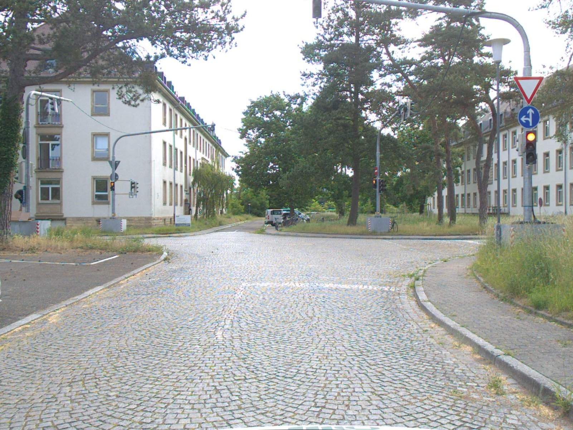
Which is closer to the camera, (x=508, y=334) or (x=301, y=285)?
(x=508, y=334)

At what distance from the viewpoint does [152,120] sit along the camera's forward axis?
160 ft

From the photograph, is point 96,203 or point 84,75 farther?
point 96,203

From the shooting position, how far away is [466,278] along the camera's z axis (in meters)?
12.8

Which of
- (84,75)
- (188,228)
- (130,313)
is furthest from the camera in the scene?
(188,228)

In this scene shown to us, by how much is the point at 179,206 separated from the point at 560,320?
182 feet

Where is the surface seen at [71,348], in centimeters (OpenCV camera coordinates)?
(-252, 148, 685)

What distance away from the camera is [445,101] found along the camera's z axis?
36.3 meters

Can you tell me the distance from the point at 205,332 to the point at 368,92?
39.2 metres

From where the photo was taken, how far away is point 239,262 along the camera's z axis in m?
17.7

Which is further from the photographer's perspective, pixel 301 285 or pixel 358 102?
pixel 358 102

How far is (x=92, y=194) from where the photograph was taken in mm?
48477

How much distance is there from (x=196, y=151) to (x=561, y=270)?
2616 inches

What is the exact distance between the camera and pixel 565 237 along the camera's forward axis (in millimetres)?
9005

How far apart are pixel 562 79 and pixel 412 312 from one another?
1260cm

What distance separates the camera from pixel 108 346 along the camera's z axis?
6958 millimetres

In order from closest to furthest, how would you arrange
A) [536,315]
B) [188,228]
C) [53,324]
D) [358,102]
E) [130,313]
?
[536,315] → [53,324] → [130,313] → [358,102] → [188,228]

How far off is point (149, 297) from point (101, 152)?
40.4 meters

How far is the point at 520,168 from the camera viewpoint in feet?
229

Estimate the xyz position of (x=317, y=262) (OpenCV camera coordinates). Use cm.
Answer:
(98, 139, 1789)

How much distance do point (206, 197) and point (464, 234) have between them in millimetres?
38570

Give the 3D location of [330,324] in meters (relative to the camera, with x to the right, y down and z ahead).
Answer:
(0.61, 1.46, 8.08)

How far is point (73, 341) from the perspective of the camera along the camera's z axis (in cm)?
727
